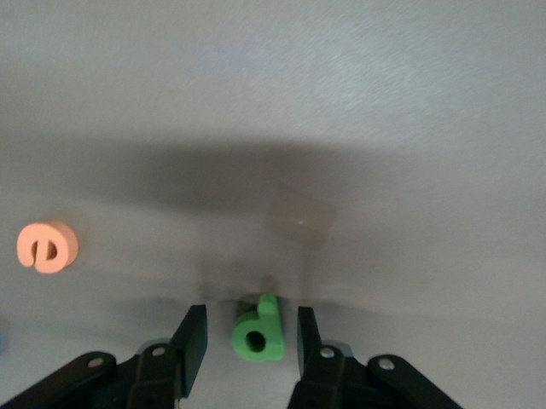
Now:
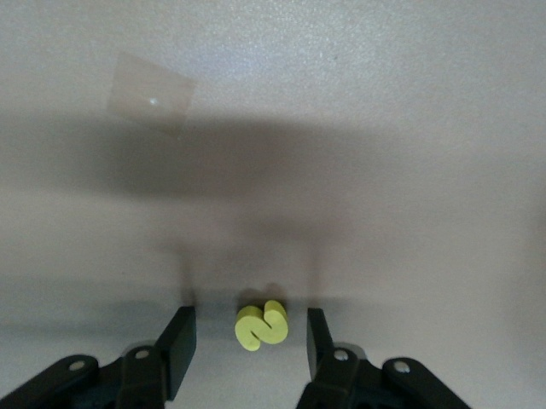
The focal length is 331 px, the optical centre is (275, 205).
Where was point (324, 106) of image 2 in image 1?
[448, 231]
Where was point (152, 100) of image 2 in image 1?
[299, 221]
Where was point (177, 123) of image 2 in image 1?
[318, 239]
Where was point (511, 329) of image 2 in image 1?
out of view
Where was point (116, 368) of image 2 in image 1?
on the gripper
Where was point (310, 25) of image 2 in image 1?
[442, 166]
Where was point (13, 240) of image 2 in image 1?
[164, 325]
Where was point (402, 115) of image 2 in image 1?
[518, 241]
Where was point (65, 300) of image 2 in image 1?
[198, 377]
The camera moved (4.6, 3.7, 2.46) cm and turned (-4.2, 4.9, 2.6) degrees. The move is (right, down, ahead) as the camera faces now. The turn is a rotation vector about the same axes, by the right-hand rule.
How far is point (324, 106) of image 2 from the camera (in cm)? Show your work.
Same point in image 1: (448, 231)
Lens distortion: small
Corrected for the turn = (448, 231) rotated by (4.2, -4.9, -2.6) degrees = (414, 199)
Shift in y = 199 − 106 = 93 px
Pixels from centre = 199 − 205 = -6 px
Depth = (focal length × move down − pixels from centre × move ahead) ÷ shift = (331 × 3.7 − (-6) × 2.46) ÷ 93 = (1224.7 − (-14.76)) ÷ 93 = 1239.46 ÷ 93 = 13.3 cm
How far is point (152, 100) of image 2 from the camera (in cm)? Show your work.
Same point in image 1: (299, 221)
Lens distortion: small
Corrected for the turn = (299, 221) rotated by (4.2, -4.9, -2.6) degrees = (271, 196)
Shift in x = 271 − 152 = 119 px
Pixels from centre = 271 − 275 = -4 px
Depth = (focal length × move right − pixels from centre × move ahead) ÷ shift = (331 × 4.6 − (-4) × 2.46) ÷ 119 = (1522.6 − (-9.84)) ÷ 119 = 1532.44 ÷ 119 = 12.9 cm
